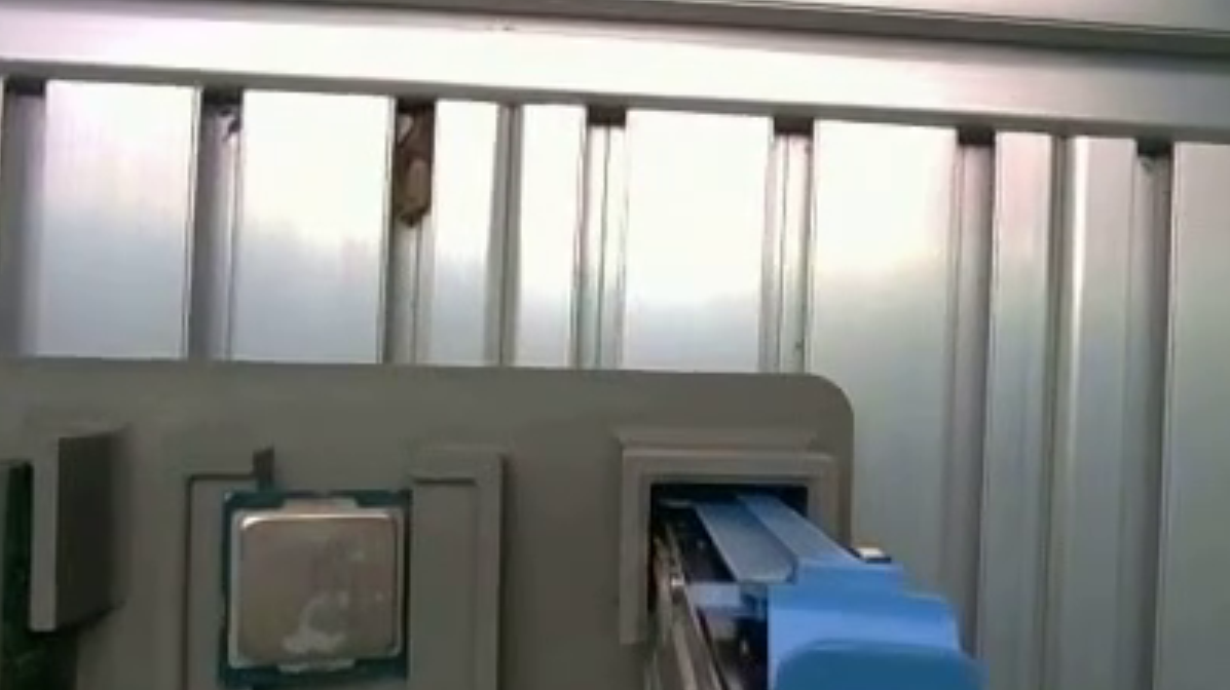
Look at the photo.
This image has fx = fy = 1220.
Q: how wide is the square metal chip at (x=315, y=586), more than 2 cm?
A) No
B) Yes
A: B)
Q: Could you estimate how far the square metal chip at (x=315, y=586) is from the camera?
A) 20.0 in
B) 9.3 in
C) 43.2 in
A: B)
